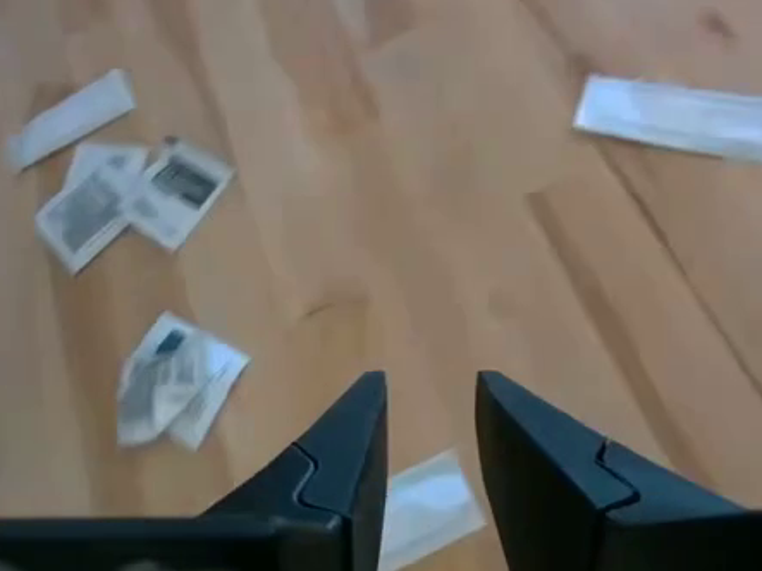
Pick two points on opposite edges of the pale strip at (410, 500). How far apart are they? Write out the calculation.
Real size ≈ 3.4 cm
Opposite edges: (397, 473), (434, 550)
Size in pixels = sqrt((434 - 397)^2 + (550 - 473)^2) = 85 px
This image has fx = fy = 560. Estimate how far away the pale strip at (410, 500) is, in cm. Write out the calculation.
Depth = focal length * real size / size in pixels = 560 * 3.4 / 85 = 22.4 cm
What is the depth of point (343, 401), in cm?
9.0
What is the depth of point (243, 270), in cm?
29.3
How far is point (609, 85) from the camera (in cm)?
28.3
